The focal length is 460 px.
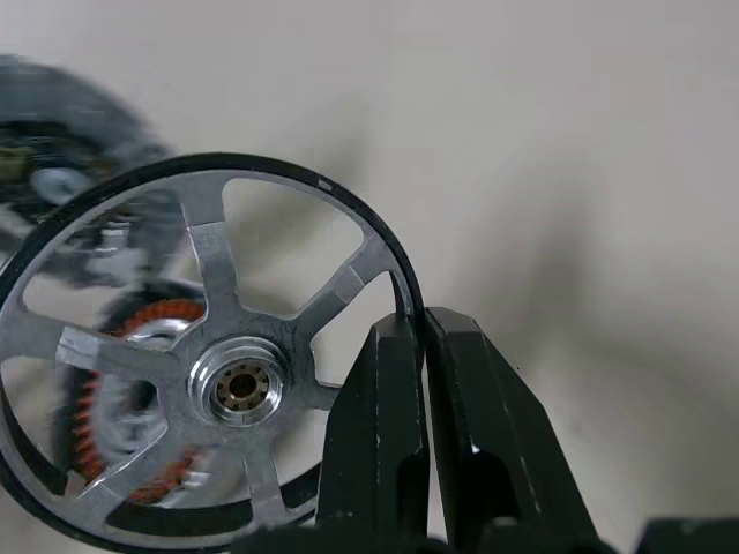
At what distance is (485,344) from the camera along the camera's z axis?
3.04 inches

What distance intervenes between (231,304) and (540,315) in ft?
0.323

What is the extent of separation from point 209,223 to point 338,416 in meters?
0.043

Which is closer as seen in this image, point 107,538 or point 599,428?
point 107,538

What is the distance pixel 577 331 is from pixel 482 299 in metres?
0.031

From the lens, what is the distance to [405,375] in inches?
2.83

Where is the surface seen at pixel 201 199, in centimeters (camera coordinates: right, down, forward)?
(-3.0, -1.4, 8.3)

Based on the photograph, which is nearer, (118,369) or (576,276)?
(118,369)

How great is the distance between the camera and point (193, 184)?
0.082 meters

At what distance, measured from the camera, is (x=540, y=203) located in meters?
0.157

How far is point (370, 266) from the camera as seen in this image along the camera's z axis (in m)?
0.095

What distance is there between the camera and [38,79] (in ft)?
0.403

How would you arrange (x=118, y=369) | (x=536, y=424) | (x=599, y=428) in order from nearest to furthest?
(x=536, y=424) → (x=118, y=369) → (x=599, y=428)

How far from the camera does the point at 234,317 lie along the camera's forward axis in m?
0.089

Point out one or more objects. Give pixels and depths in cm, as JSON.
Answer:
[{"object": "spoked rotor", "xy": [195, 358], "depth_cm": 8.8}]

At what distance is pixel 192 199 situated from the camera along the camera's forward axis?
8.2 cm

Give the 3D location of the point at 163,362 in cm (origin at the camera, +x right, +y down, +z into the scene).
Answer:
(-3.8, 1.7, 8.7)

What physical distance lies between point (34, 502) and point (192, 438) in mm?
28
